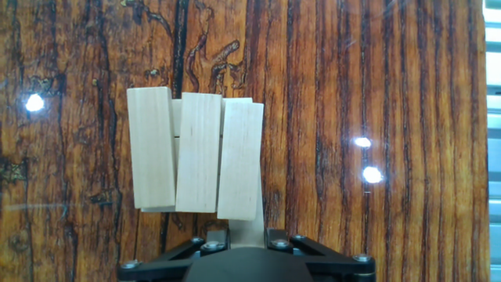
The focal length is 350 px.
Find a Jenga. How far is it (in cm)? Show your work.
Location: (196, 153)
Edge pixels: (195, 211), (202, 93)
Apparent size = √((202 - 195)² + (211 - 93)²) = 118 px
Actual size ≈ 7.5 cm
Depth = focal length · actual size / apparent size = 350 · 7.5 / 118 = 22.2 cm
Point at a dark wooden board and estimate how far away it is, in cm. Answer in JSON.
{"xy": [376, 93], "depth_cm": 32.2}
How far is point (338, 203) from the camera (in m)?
0.320
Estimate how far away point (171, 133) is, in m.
0.225
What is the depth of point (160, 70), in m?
0.311
